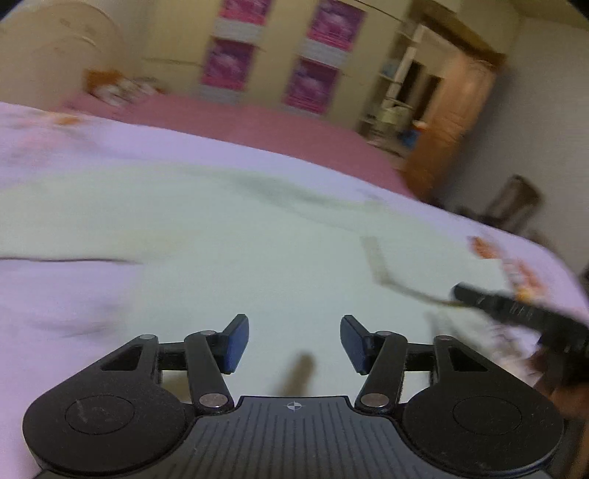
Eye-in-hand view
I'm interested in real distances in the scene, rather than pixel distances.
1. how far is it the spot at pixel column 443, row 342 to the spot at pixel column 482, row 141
3.07 metres
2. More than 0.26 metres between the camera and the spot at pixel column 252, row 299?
No
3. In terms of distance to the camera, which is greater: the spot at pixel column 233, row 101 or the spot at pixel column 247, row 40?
The spot at pixel column 233, row 101
